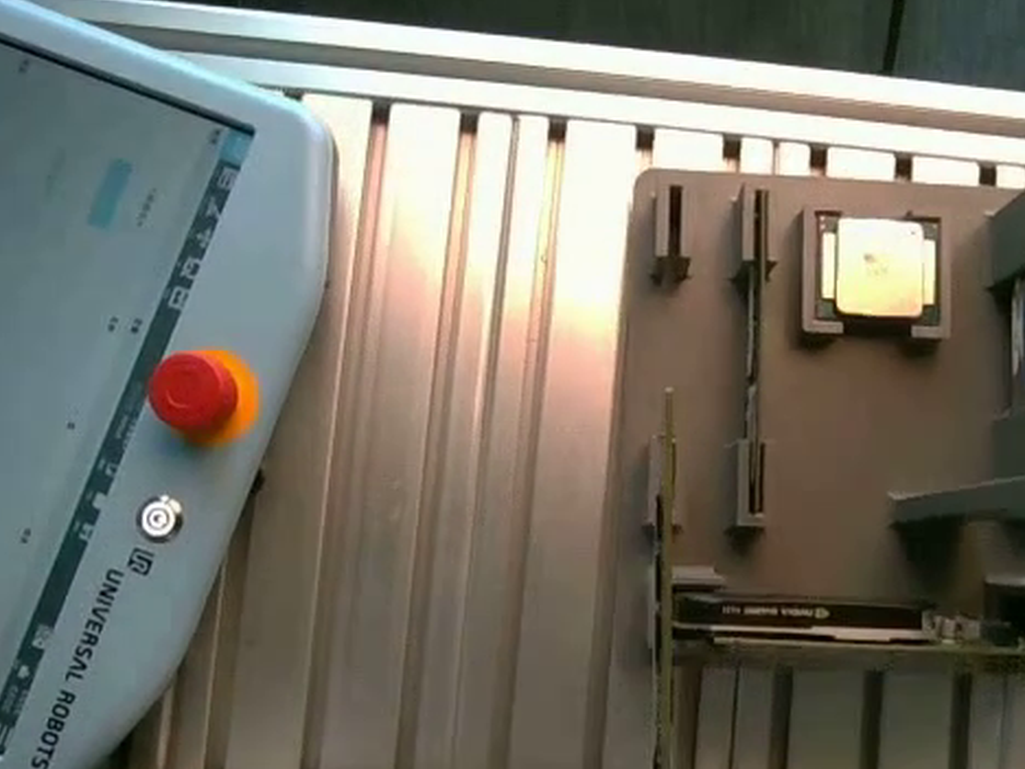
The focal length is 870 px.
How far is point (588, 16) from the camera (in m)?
1.28
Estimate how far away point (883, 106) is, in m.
0.40
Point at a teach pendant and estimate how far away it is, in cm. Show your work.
Location: (82, 384)
Endpoints: (129, 40), (129, 730)
Size in the image = 730 - 40 = 690 px
Real size ~ 27.2 cm
Depth = focal length * real size / size in the image = 870 * 27.2 / 690 = 34.3 cm
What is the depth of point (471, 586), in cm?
37.0
